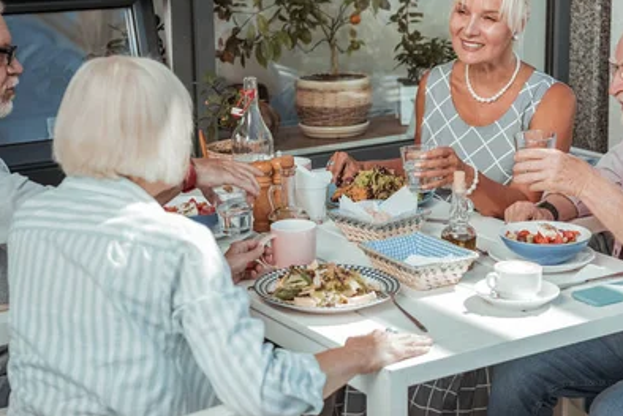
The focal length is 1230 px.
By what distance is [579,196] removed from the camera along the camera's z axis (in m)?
2.34

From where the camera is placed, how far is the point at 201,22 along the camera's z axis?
3.49 metres

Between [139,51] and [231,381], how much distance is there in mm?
1967

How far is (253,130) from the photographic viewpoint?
2.73 metres

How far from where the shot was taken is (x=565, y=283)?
7.26 ft

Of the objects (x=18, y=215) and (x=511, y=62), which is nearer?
(x=18, y=215)

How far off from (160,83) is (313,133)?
2134 mm

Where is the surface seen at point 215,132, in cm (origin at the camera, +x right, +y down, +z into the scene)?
(-27, -22, 350)

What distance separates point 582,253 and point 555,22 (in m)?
1.97

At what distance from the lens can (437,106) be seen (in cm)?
323

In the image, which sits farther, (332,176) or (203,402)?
(332,176)

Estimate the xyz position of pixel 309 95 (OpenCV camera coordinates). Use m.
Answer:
(-0.01, -0.35, 3.87)

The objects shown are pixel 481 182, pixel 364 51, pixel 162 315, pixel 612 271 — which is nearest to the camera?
pixel 162 315

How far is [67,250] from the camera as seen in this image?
5.81 ft

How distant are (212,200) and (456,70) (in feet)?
3.01

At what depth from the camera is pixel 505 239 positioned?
7.74ft

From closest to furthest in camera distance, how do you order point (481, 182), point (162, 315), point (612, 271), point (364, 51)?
point (162, 315) → point (612, 271) → point (481, 182) → point (364, 51)

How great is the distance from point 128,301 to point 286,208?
938 millimetres

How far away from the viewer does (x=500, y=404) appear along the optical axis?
2.54m

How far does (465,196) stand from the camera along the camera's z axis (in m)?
2.47

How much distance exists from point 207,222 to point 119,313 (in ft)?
2.71

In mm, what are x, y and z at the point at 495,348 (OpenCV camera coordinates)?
(293, 224, 1944)

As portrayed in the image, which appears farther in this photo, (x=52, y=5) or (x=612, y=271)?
(x=52, y=5)
